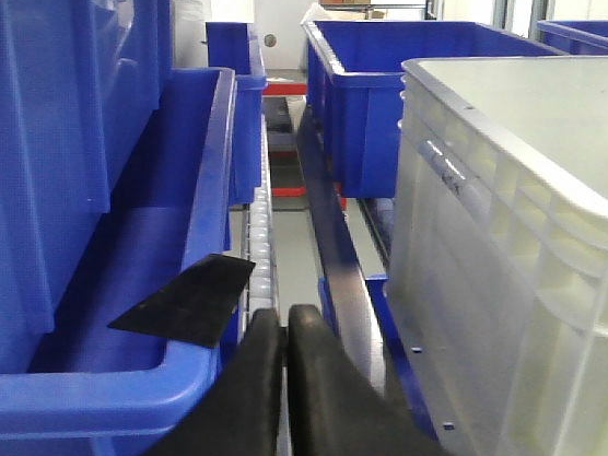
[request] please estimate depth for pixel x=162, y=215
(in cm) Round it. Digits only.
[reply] 62
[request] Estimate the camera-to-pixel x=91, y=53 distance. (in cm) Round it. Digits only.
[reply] 28
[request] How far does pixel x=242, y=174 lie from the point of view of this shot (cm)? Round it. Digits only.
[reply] 72
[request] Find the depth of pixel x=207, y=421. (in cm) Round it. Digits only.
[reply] 8
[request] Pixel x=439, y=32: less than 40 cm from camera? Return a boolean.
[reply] False
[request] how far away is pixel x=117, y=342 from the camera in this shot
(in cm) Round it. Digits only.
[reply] 42
